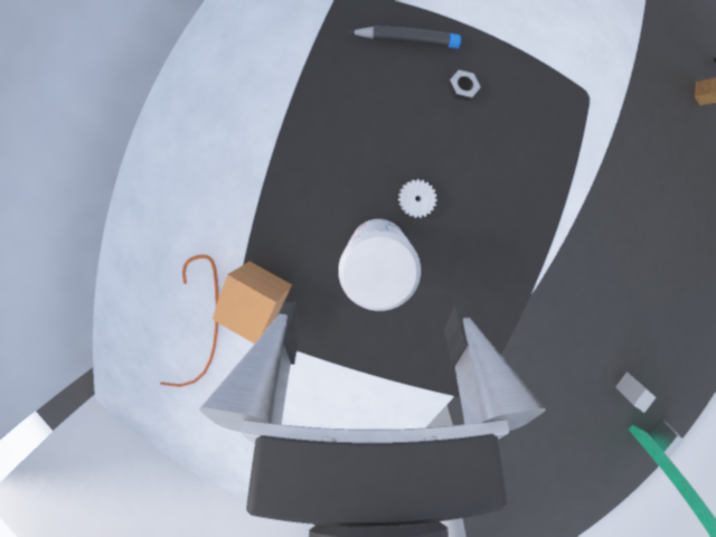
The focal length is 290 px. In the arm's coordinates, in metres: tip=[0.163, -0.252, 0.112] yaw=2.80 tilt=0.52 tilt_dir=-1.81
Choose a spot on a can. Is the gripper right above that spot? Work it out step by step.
Can: at (379, 266)
Going straight down, the gripper lands at: (375, 267)
Error right in the image ≈ 0.004 m
Error up in the image ≈ 0.001 m
Image right, in the arm's axes = (cos(yaw), sin(yaw)) = (cos(2.80), sin(2.80)) = (-0.942, 0.335)
Image up, in the arm's axes = (-sin(yaw), cos(yaw)) = (-0.335, -0.942)
Move = error right * image right + error up * image up = 0.004 * (-0.942, 0.335) + 0.001 * (-0.335, -0.942) = (-0.004, 0.000) m
Goal = tip + move = (0.163, -0.252) + (-0.004, 0.000) = (0.159, -0.252) m
Distance to move = sqrt((-0.004)^2 + 0.000^2) = 0.004 m
Lined up (within 0.02 m)? 0.004 < 0.02, so yes
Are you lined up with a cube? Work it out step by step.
Cube: at (250, 301)
Going straight down, the gripper lands at: (375, 267)
Error right in the image ≈ -0.134 m
Error up in the image ≈ -0.059 m
Image right, in the arm's axes = (cos(yaw), sin(yaw)) = (cos(2.80), sin(2.80)) = (-0.942, 0.335)
Image up, in the arm's axes = (-sin(yaw), cos(yaw)) = (-0.335, -0.942)
Move = error right * image right + error up * image up = -0.134 * (-0.942, 0.335) + (-0.059) * (-0.335, -0.942) = (0.146, 0.011) m
Goal = tip + move = (0.163, -0.252) + (0.146, 0.011) = (0.309, -0.241) m
Distance to move = sqrt(0.146^2 + 0.011^2) = 0.146 m
Lined up (within 0.02 m)? 0.146 >= 0.02, so no
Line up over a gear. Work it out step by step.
Gear: at (424, 198)
Going straight down, the gripper lands at: (375, 267)
Error right in the image ≈ 0.054 m
Error up in the image ≈ 0.055 m
Image right, in the arm's axes = (cos(yaw), sin(yaw)) = (cos(2.80), sin(2.80)) = (-0.942, 0.335)
Image up, in the arm's axes = (-sin(yaw), cos(yaw)) = (-0.335, -0.942)
Move = error right * image right + error up * image up = 0.054 * (-0.942, 0.335) + 0.055 * (-0.335, -0.942) = (-0.069, -0.034) m
Goal = tip + move = (0.163, -0.252) + (-0.069, -0.034) = (0.094, -0.286) m
Distance to move = sqrt((-0.069)^2 + (-0.034)^2) = 0.077 m
Lined up to begin with (within 0.02 m)? 0.077 >= 0.02, so no
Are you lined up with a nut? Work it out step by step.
Nut: at (465, 78)
Going straight down, the gripper lands at: (375, 267)
Error right in the image ≈ 0.102 m
Error up in the image ≈ 0.207 m
Image right, in the arm's axes = (cos(yaw), sin(yaw)) = (cos(2.80), sin(2.80)) = (-0.942, 0.335)
Image up, in the arm's axes = (-sin(yaw), cos(yaw)) = (-0.335, -0.942)
Move = error right * image right + error up * image up = 0.102 * (-0.942, 0.335) + 0.207 * (-0.335, -0.942) = (-0.165, -0.161) m
Goal = tip + move = (0.163, -0.252) + (-0.165, -0.161) = (-0.002, -0.413) m
Distance to move = sqrt((-0.165)^2 + (-0.161)^2) = 0.231 m
Lined up (within 0.02 m)? 0.231 >= 0.02, so no
